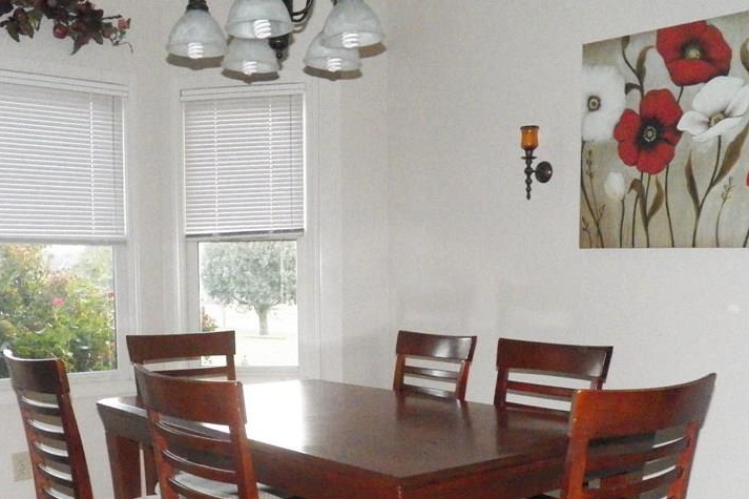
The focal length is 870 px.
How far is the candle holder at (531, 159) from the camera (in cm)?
339.4
